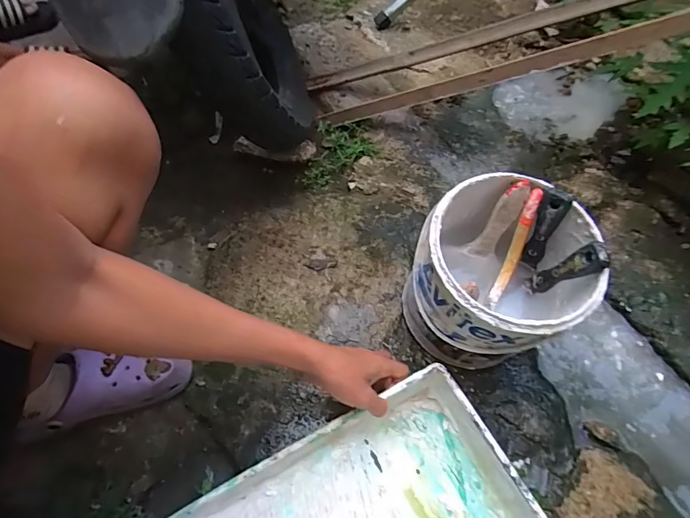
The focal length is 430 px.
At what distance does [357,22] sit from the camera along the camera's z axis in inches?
39.86

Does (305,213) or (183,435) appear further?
(305,213)

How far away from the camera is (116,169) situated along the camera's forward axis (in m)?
0.321

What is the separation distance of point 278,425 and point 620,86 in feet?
2.954

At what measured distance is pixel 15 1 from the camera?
1.018 meters

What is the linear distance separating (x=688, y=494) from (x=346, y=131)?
729mm

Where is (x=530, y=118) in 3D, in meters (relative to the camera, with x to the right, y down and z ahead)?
(0.382, -0.288, 0.877)

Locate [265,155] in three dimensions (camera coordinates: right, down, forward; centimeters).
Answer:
(-14.0, -18.1, 74.6)

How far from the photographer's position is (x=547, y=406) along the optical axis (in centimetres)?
54.2

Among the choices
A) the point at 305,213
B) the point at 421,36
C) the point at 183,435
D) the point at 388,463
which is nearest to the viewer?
the point at 388,463

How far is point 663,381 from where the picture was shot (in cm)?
56.4

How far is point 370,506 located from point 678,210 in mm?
676

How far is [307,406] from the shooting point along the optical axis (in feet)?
1.782

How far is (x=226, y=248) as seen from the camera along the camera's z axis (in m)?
0.671

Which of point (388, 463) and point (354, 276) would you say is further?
point (354, 276)

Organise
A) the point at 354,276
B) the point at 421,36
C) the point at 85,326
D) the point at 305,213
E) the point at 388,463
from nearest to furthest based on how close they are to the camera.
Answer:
the point at 85,326 < the point at 388,463 < the point at 354,276 < the point at 305,213 < the point at 421,36

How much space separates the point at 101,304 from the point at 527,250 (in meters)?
0.448

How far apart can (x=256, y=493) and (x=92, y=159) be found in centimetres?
38.5

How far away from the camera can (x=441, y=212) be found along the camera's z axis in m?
0.453

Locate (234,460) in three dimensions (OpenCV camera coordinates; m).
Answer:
(-0.136, 0.247, 0.524)

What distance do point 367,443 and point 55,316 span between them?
350 millimetres

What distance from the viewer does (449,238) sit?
22.51 inches

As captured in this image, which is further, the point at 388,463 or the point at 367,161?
the point at 367,161
